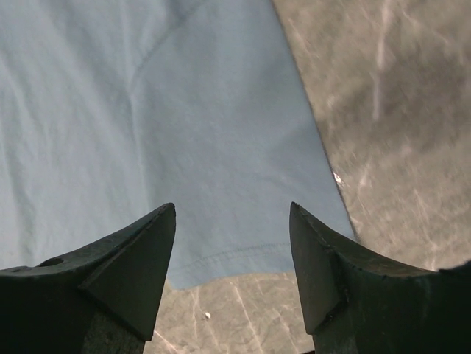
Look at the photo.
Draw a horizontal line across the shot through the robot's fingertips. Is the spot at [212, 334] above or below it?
In the shot, the spot at [212, 334] is below the robot's fingertips.
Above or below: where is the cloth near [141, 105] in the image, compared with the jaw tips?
In the image, the cloth near [141, 105] is above the jaw tips.
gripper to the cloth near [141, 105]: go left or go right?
That's left.
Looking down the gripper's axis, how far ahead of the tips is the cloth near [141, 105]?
About 11.0 cm along the axis.
